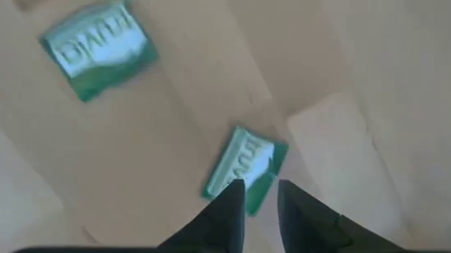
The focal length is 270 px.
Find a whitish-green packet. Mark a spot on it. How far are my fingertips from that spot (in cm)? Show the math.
Where the fingertips would meet: at (261, 192), depth: about 10.9 cm
Whitish-green packet: at (98, 45), depth: about 13.9 cm
Ahead = object depth - fingertip depth = 13.9 - 10.9 = 3.0 cm
Right of the fingertips: about -8.3 cm
Down from the fingertips: about -7.2 cm
Total distance = sqrt(ahead^2 + right^2 + down^2) = sqrt(3.0^2 + (-8.3)^2 + (-7.2)^2) = 11.4 cm
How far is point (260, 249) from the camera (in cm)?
17.9
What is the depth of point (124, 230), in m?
0.168
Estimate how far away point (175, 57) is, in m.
0.146
